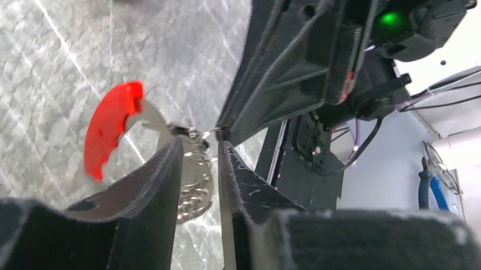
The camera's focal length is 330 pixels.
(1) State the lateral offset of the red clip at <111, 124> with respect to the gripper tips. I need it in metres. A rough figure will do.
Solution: Left 0.06 metres.
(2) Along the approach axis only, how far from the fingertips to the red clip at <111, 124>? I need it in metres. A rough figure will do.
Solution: Around 0.05 metres.
